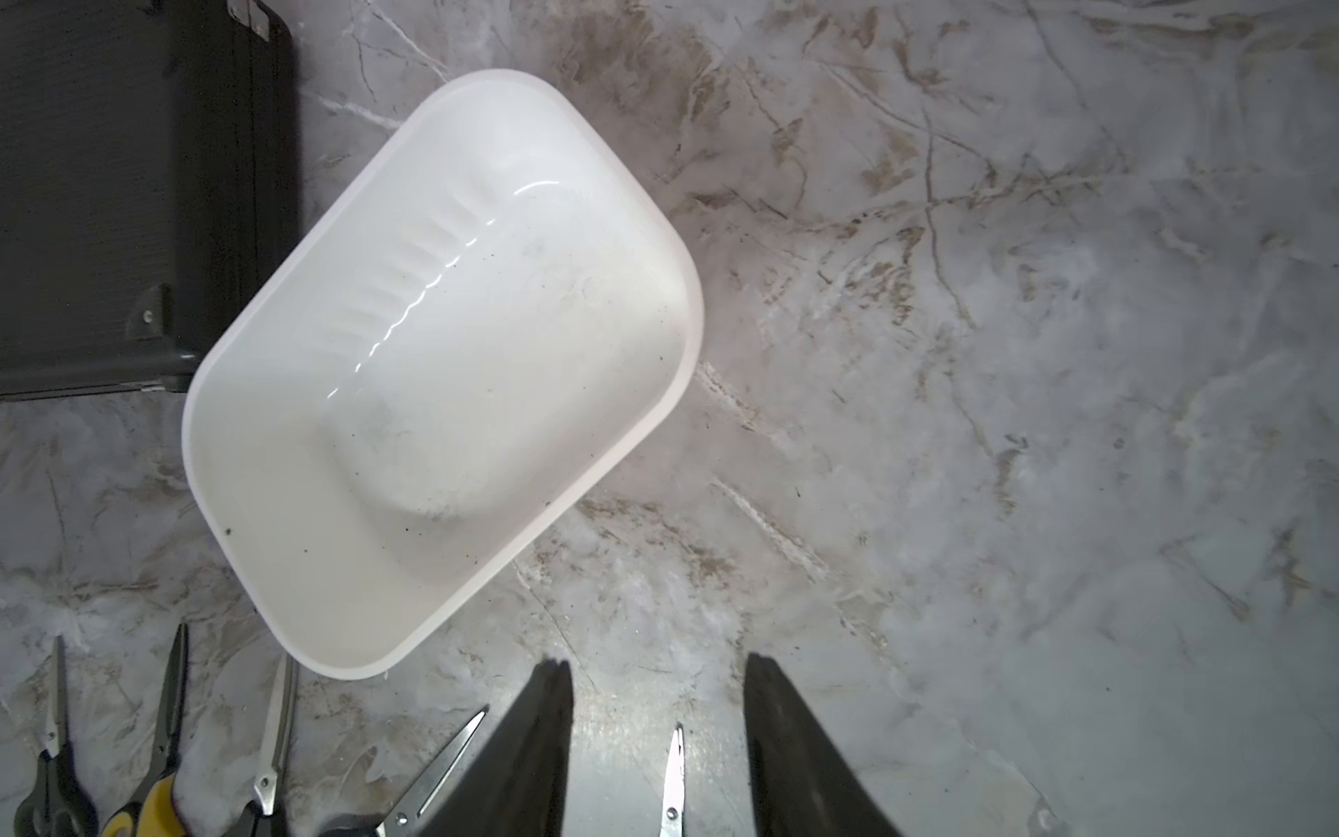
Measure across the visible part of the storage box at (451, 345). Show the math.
Actual size ~ 24.9 cm
Edge pixels: (225, 555), (634, 178)
Apparent size = sqrt((634 - 225)**2 + (555 - 178)**2) = 556 px
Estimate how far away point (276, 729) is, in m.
0.30
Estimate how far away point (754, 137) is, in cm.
23.8
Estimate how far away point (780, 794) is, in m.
0.07
